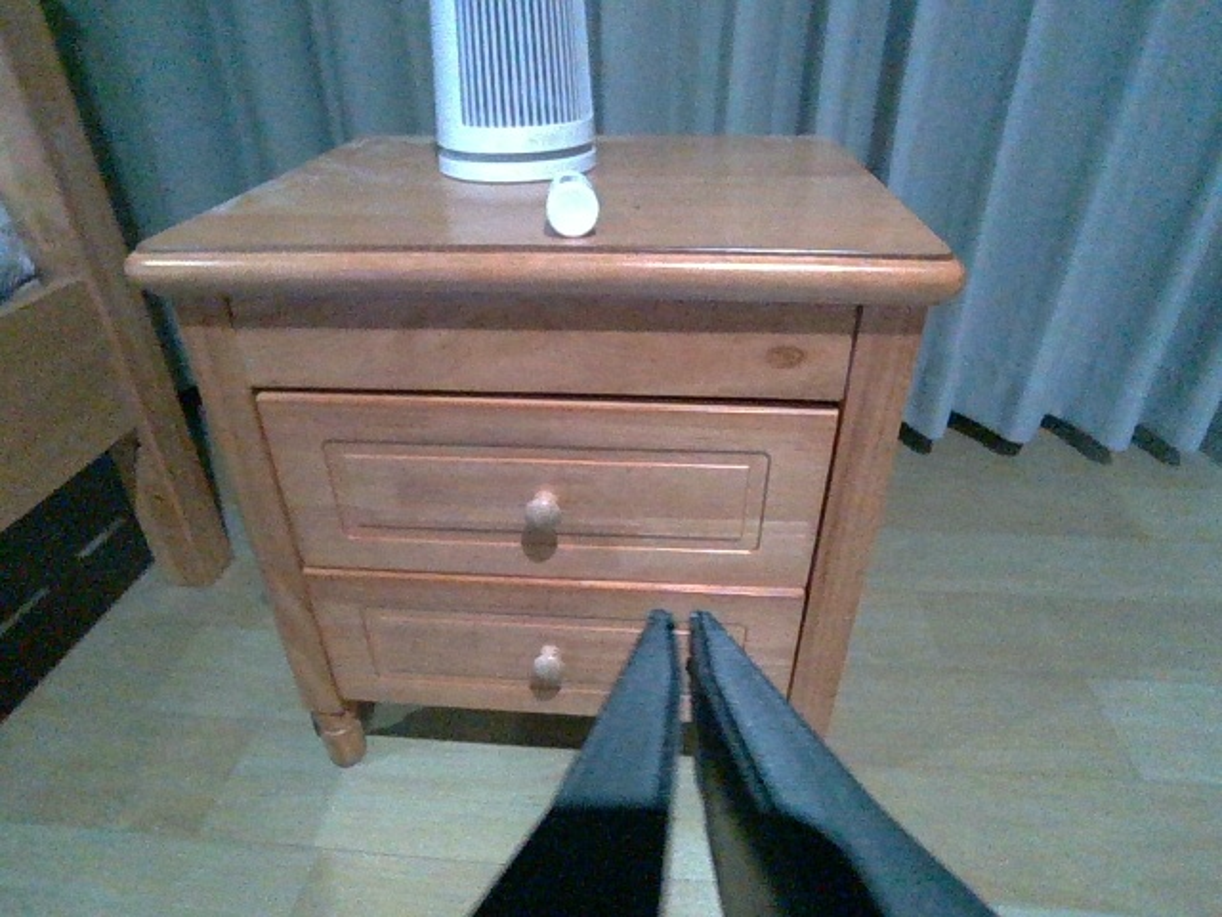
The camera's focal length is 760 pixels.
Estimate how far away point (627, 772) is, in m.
0.070
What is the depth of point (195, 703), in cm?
79.3
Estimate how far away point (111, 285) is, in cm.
75.9
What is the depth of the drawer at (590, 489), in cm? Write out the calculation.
True size ≈ 38.7 cm
Opposite edges: (280, 479), (822, 498)
Size in the image = √((822 - 280)² + (498 - 479)²) = 542 px
Distance = focal length × true size / size in the image = 760 × 38.7 / 542 = 54.3 cm
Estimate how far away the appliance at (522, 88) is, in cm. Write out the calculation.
True size ≈ 12.3 cm
Opposite edges: (436, 92), (590, 86)
Size in the image = √((590 - 436)² + (92 - 86)²) = 154 px
Distance = focal length × true size / size in the image = 760 × 12.3 / 154 = 60.7 cm
